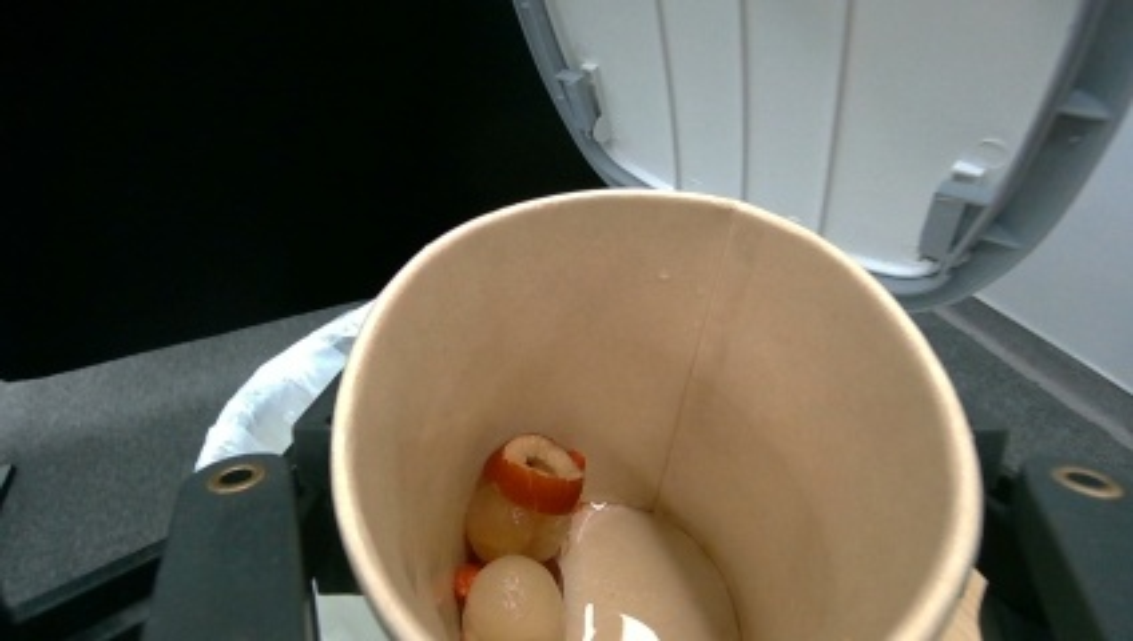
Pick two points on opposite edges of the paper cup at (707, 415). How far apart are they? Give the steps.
Physical size: about 7.3 cm
Edges: (338, 415), (963, 415)
Apparent size = 963 - 338 = 625 px
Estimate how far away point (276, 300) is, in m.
1.198
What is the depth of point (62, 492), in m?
1.178
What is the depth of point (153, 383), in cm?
141.6
